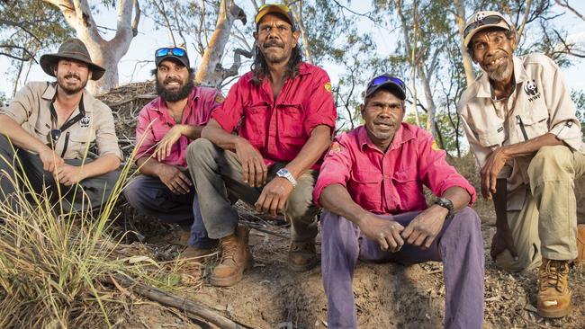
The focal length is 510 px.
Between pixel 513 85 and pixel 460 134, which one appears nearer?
pixel 513 85

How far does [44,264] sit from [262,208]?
1143 millimetres

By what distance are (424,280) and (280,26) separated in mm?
1904

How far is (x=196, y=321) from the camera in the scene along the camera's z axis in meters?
2.70

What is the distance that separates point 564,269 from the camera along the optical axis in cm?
289

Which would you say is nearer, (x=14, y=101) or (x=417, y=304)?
(x=417, y=304)

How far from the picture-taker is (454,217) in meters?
2.47

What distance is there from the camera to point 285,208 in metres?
3.09

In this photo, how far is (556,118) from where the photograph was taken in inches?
126

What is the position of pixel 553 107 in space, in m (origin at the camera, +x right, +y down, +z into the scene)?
(1.67, -0.37, 3.25)

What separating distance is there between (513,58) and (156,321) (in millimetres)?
2730

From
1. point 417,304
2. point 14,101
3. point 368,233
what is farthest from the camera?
point 14,101

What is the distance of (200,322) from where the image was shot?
2699 millimetres

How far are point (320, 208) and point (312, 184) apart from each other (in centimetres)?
18

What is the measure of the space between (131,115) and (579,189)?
4826mm

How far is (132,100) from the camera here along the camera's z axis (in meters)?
6.53

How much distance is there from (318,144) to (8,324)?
6.17 feet

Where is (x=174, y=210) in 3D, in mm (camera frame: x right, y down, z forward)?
(-904, 354, 3875)

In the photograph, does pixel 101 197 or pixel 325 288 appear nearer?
pixel 325 288

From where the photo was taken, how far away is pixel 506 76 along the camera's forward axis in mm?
3328

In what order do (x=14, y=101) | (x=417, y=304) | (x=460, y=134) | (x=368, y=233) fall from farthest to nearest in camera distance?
(x=460, y=134) > (x=14, y=101) > (x=417, y=304) > (x=368, y=233)

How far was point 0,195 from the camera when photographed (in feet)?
11.7

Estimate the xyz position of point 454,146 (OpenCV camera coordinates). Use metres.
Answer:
(7.26, -0.82, 22.66)
